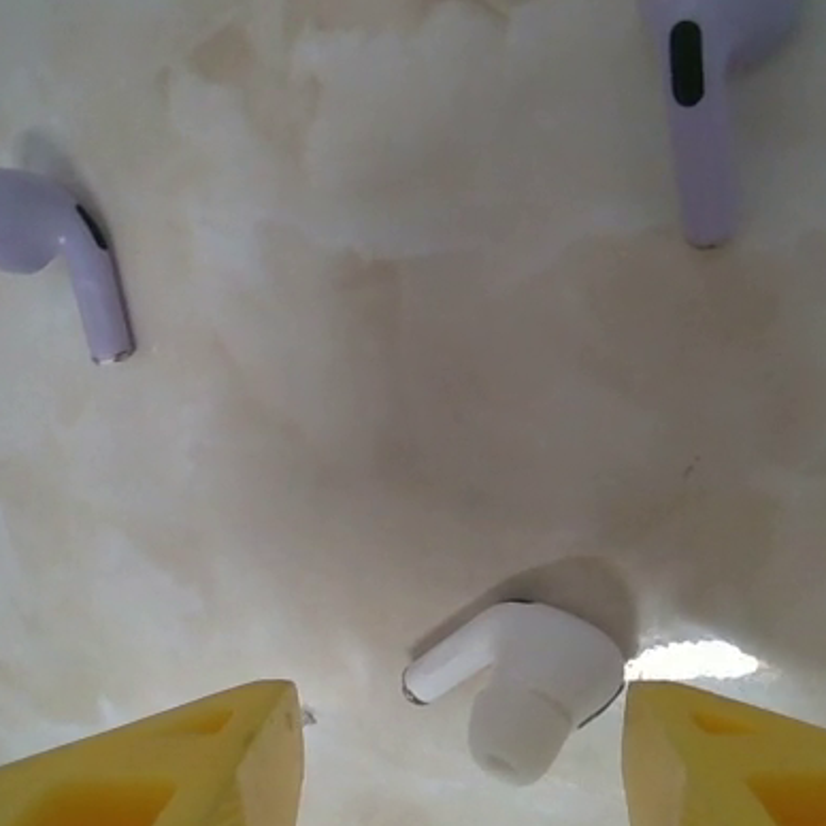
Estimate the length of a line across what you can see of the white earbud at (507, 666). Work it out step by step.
True size ~ 2.1 cm
Opposite edges: (463, 624), (575, 730)
Apparent size = sqrt((575 - 463)**2 + (730 - 624)**2) = 154 px
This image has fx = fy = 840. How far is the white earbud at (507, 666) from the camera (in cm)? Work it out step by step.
Distance from the camera = focal length * true size / apparent size = 840 * 2.1 / 154 = 11.5 cm
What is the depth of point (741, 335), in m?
0.097
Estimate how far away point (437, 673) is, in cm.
12.3
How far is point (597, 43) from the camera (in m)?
0.095
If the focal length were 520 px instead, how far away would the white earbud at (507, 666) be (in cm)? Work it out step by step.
Distance from the camera = focal length * true size / apparent size = 520 * 2.1 / 154 = 7.1 cm
